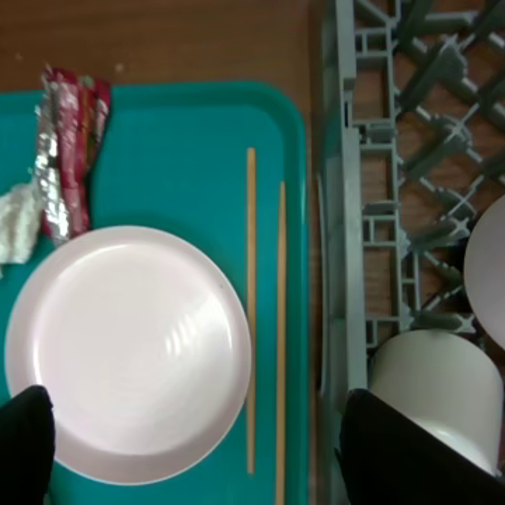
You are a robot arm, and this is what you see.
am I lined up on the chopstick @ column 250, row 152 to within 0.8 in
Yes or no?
No

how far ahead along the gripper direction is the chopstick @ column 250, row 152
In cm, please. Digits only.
28.2

